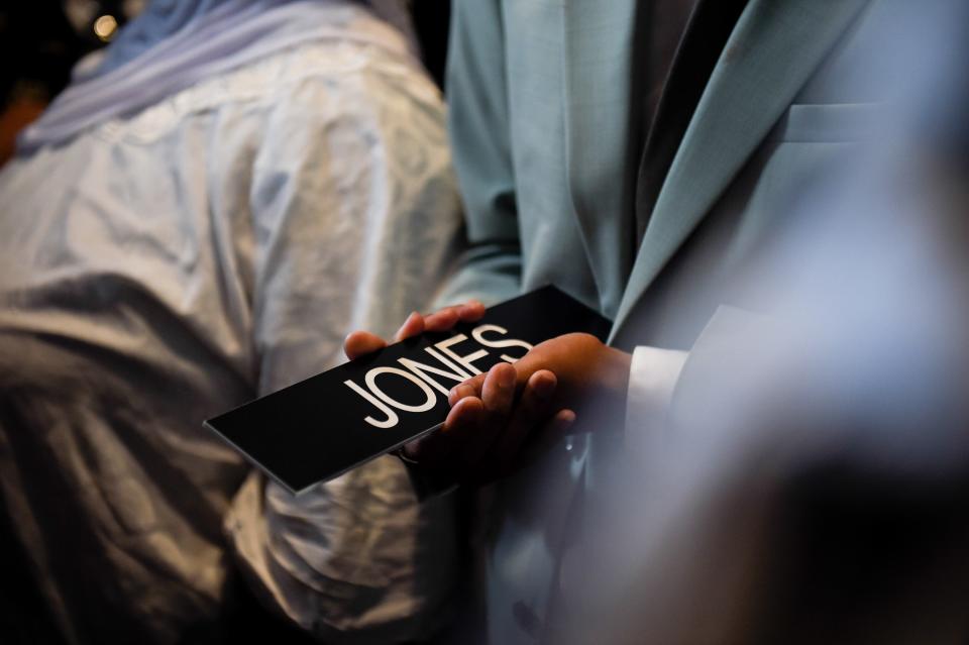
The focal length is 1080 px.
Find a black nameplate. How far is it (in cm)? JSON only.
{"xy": [390, 393], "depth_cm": 77.0}
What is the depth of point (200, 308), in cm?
102.7
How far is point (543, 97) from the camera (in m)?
0.950
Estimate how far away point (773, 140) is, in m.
0.809
